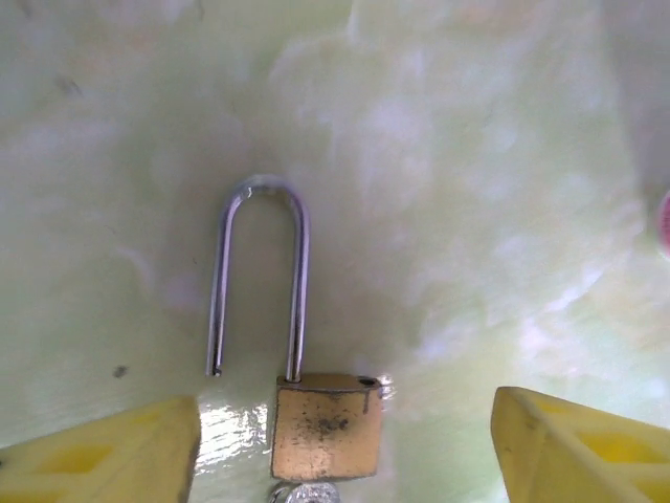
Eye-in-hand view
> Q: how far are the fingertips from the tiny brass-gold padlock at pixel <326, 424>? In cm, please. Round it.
2 cm.
